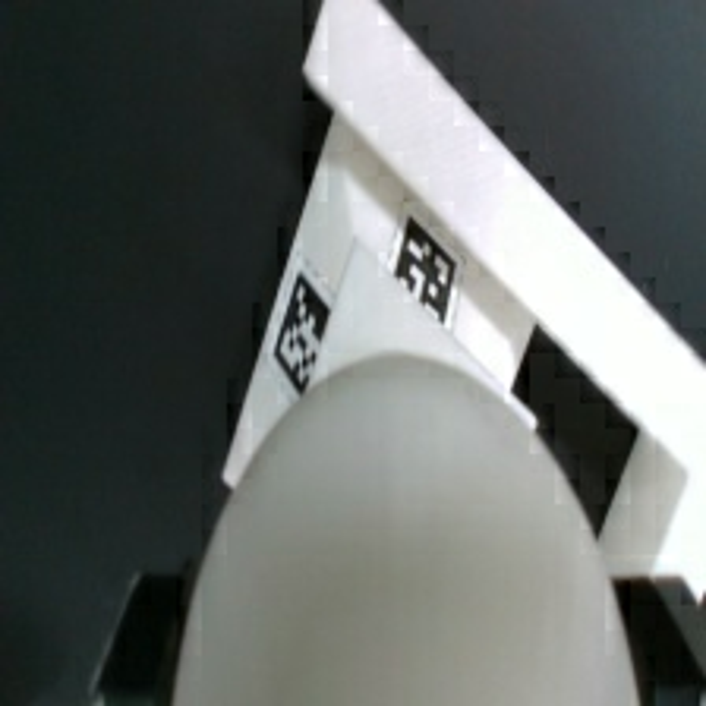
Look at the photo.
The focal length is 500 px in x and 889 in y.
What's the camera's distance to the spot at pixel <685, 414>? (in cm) 16.8 cm.
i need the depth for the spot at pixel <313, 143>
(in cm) 18.3 cm.
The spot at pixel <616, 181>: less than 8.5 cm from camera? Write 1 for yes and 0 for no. 0
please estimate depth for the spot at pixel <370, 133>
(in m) 0.153 m.
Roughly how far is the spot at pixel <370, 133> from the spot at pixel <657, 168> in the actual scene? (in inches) 4.5 in.
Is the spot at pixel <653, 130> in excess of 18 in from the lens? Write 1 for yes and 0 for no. 0
